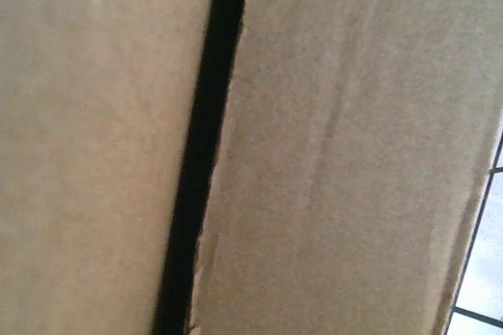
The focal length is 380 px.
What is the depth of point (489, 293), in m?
0.231
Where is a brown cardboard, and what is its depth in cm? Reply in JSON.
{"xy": [367, 91], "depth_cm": 5.3}
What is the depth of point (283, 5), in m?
0.050
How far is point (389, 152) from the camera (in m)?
0.054
